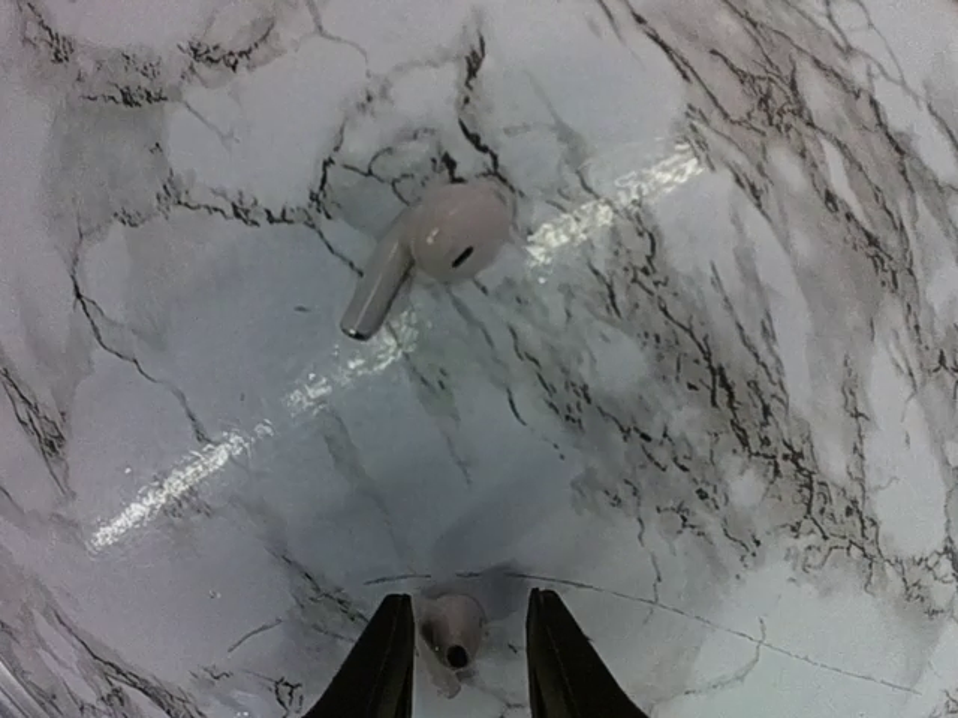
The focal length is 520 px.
Which way should you move, and how far in each direction, so you point directly at the pale glossy earbud located at (x=451, y=235)?
(1) 0.3 centimeters to the left, 7.0 centimeters up
(2) 0.3 centimeters to the left, 7.0 centimeters down
-> 1
What is the forward (approach-axis) distance from the jaw tips to the pale glossy earbud located at (x=451, y=235), in cm?
-> 1.5 centimeters.
